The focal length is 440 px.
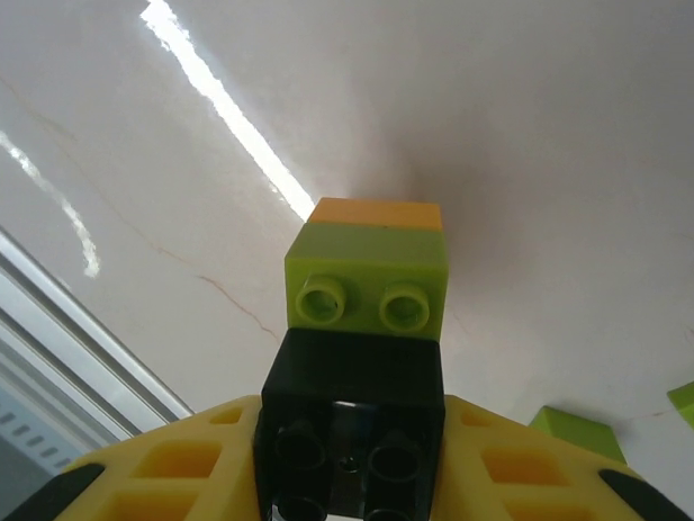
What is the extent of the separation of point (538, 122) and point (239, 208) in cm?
10.8

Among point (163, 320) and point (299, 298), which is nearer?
point (299, 298)

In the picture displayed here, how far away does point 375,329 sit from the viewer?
0.094m

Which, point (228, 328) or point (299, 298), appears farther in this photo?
point (228, 328)

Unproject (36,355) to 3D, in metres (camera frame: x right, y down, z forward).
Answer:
(-0.164, 0.050, 0.229)

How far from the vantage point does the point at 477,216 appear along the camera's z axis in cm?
15.6

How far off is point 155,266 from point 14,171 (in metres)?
0.066

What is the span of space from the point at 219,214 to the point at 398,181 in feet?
0.230

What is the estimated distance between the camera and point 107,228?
0.182 meters

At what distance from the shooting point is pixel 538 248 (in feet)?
0.519

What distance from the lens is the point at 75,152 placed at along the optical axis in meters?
0.167

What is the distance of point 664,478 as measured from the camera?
0.669 ft

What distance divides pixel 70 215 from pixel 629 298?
223mm

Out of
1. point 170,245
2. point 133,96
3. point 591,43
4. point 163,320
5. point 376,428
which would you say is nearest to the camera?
point 376,428

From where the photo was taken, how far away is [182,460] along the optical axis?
0.235 feet

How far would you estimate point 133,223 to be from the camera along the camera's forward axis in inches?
7.05

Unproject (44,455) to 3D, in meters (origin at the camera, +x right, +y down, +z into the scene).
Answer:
(-0.190, 0.122, 0.273)

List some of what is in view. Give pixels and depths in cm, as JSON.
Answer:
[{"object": "orange brick", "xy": [379, 214], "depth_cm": 11.6}, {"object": "black brick", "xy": [351, 377], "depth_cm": 8.2}, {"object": "lime brick", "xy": [368, 279], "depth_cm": 9.1}]
